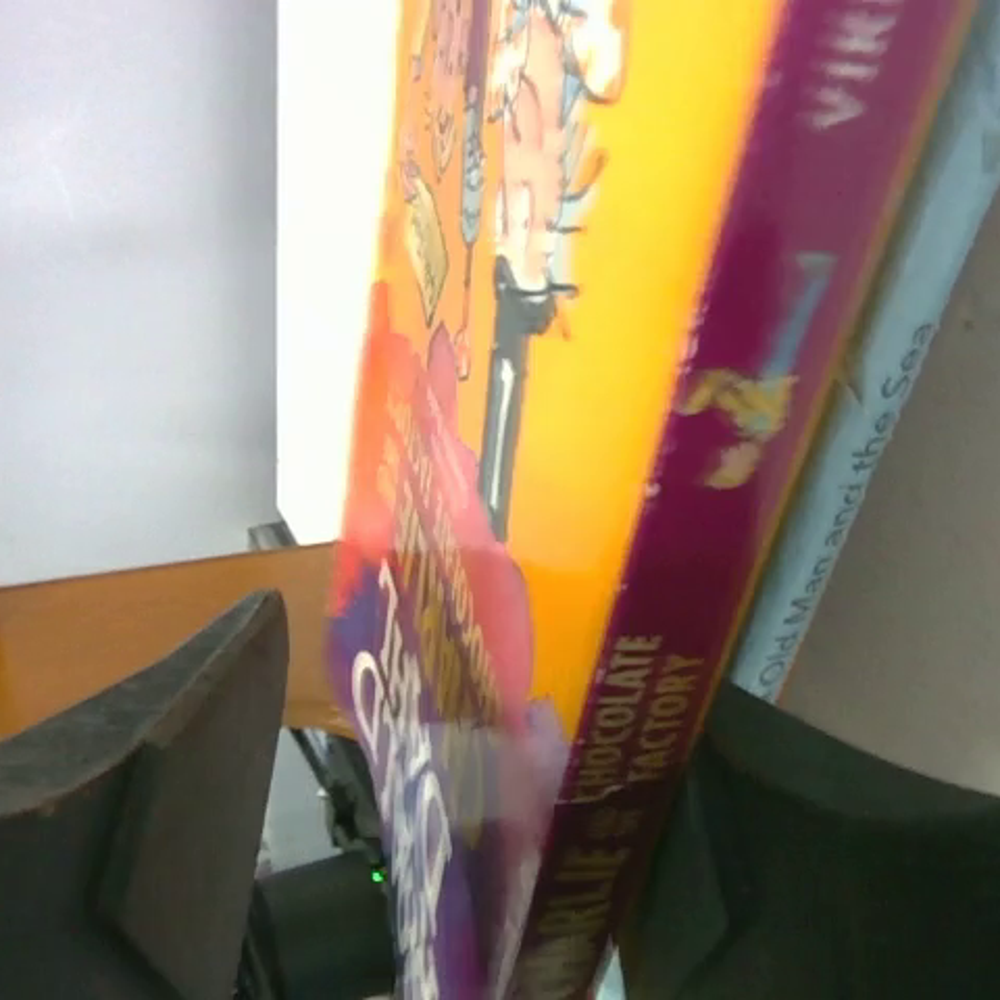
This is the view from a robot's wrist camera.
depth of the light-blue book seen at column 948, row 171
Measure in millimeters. about 97 mm
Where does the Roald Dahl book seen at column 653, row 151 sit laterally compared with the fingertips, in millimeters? 19 mm right
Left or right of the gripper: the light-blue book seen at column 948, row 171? right
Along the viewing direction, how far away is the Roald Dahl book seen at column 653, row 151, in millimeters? about 70 mm
